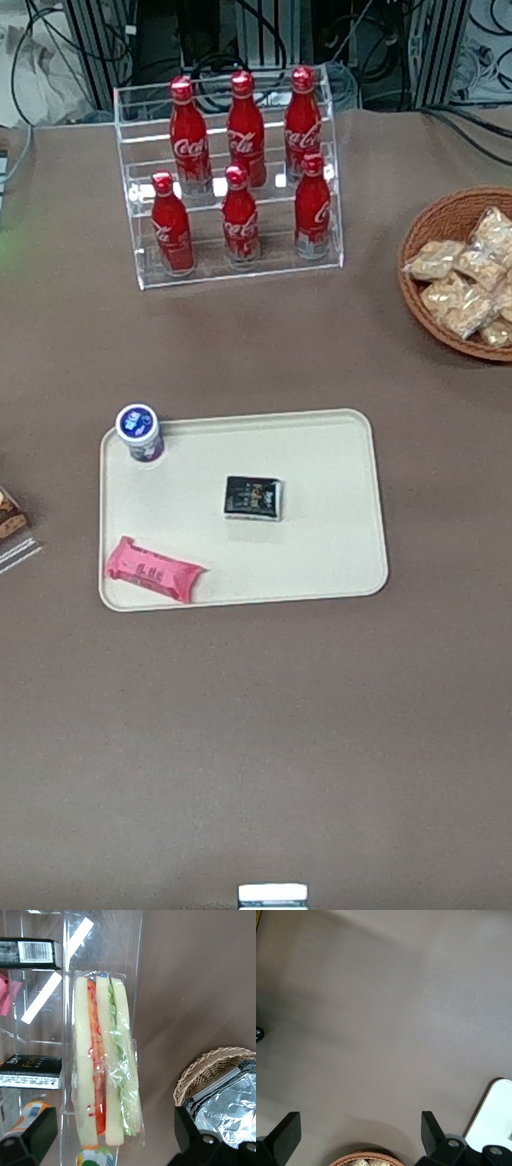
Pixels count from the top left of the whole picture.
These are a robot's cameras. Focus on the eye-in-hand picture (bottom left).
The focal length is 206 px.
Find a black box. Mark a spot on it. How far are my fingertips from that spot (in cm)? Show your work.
Where the fingertips would meet: pixel (117, 1109), depth ≈ 15.5 cm
Black box: pixel (18, 954), depth ≈ 20.5 cm
Ahead = object depth - fingertip depth = 20.5 - 15.5 = 5.0 cm
Right of the fingertips ≈ -10.3 cm
Down from the fingertips ≈ -13.8 cm
Straight-line distance = √(ahead² + right² + down²) = √(5.0² + (-10.3)² + (-13.8)²) = 17.9 cm
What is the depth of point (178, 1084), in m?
0.40
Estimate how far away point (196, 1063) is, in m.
0.39
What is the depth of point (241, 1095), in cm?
38.2
